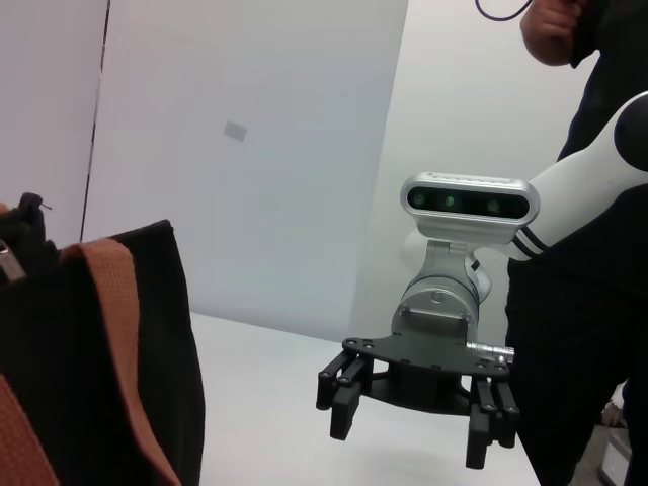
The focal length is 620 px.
The spot at (230, 20) has a depth from the camera of 0.85 metres.
The photo places the spot at (313, 291) at a depth of 0.90 metres.
The spot at (572, 311) appears at a camera distance of 0.90 metres.
The spot at (326, 274) has a depth from the camera of 0.90 metres.
